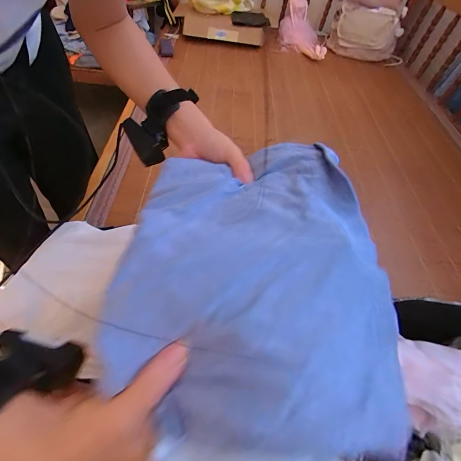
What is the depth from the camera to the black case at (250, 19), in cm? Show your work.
Opposite edges: (231, 17), (269, 20)
Real span across the line of sight ≈ 17.3 cm
Span in pixels = √((269 − 231)² + (20 − 17)²) = 38 px
Focal length ≈ 290 px
Distance = focal length × real span / span in pixels = 290 × 17.3 / 38 = 132.0 cm
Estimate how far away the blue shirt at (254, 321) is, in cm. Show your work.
Opposite edges: (276, 144), (276, 454)
Real span across the line of sight ≈ 24.1 cm
Span in pixels = 454 − 144 = 310 px
Distance = focal length × real span / span in pixels = 290 × 24.1 / 310 = 22.5 cm
